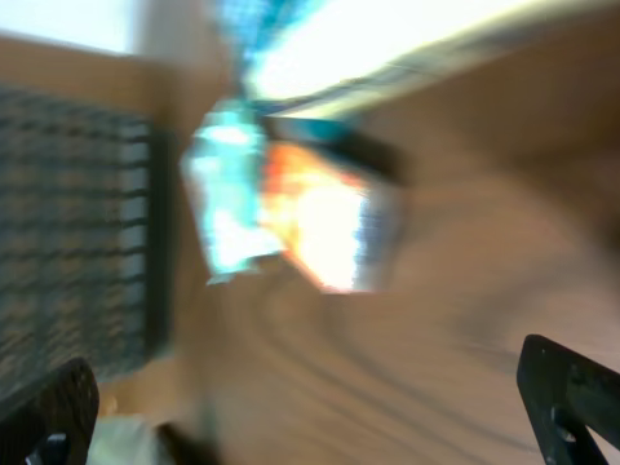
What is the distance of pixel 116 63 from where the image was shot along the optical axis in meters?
0.924

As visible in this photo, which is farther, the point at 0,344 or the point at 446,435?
the point at 0,344

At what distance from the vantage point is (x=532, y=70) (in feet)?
0.401

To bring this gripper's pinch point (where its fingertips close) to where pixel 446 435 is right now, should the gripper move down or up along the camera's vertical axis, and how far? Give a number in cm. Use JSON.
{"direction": "down", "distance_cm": 3.9}

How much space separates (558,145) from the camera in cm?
11.6

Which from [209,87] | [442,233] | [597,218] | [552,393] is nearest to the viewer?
[552,393]

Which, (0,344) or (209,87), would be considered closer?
(209,87)

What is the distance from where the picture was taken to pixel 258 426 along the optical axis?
295 millimetres

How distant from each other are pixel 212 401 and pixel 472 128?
1.135ft

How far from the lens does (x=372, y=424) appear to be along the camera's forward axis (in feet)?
0.613

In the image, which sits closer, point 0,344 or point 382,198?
point 382,198

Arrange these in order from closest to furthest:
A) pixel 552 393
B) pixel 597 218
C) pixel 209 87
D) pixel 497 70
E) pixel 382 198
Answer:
pixel 552 393, pixel 597 218, pixel 497 70, pixel 382 198, pixel 209 87

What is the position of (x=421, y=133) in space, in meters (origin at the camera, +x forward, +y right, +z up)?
(0.160, 0.042, 0.038)

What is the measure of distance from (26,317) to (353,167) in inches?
17.79

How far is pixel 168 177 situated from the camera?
53.0 cm

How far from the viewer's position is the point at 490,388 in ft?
0.446

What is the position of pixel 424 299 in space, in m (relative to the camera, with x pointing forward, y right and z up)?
(0.160, 0.043, -0.025)

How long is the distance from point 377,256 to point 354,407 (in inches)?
2.92

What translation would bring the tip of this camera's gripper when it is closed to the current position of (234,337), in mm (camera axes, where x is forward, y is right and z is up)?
(244, -58, -51)

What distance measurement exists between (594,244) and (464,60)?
7.3cm

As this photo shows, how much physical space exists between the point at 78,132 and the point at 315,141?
14.72 inches

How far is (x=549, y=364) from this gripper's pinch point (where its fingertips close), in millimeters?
53

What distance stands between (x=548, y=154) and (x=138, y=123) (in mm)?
493

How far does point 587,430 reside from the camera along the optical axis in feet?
0.255

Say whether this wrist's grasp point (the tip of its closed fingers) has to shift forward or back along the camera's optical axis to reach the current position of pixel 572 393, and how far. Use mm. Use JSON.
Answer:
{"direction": "back", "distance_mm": 18}

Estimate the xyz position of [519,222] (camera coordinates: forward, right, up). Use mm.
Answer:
(126, 62, 3)

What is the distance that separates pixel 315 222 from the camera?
0.206 meters
